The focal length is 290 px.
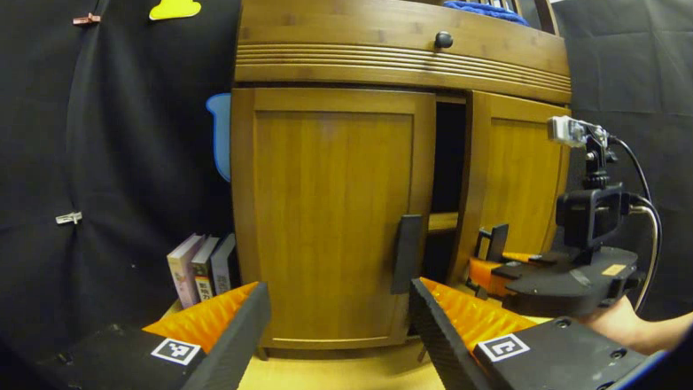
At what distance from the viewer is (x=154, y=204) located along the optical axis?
0.727m

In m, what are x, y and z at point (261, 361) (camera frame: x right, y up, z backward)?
(-0.170, -0.413, -0.490)

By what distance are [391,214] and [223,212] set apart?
1.856ft

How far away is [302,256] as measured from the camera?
39.9 cm

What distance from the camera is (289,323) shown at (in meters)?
0.436

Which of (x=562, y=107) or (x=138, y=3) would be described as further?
(x=138, y=3)

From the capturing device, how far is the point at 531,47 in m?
0.334

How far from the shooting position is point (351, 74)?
326mm

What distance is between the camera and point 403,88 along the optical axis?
1.137ft

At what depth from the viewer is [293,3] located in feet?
0.958

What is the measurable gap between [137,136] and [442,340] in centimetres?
89.2

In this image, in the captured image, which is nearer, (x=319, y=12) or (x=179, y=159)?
(x=319, y=12)

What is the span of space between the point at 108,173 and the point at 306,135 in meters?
0.756

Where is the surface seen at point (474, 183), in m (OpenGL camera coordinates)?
(0.168, 0.013, -0.346)

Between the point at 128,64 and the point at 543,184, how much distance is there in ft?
3.579

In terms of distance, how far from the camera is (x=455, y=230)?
403 millimetres

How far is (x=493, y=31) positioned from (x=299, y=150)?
14.23 inches

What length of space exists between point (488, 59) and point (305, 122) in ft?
0.957

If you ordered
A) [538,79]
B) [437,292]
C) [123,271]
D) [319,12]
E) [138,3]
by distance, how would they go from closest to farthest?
[437,292] → [319,12] → [538,79] → [138,3] → [123,271]

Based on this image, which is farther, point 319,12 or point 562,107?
point 562,107

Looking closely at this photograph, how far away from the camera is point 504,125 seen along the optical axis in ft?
1.184

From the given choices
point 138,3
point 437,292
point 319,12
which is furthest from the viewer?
point 138,3

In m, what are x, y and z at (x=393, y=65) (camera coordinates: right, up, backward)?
(0.063, 0.189, -0.329)
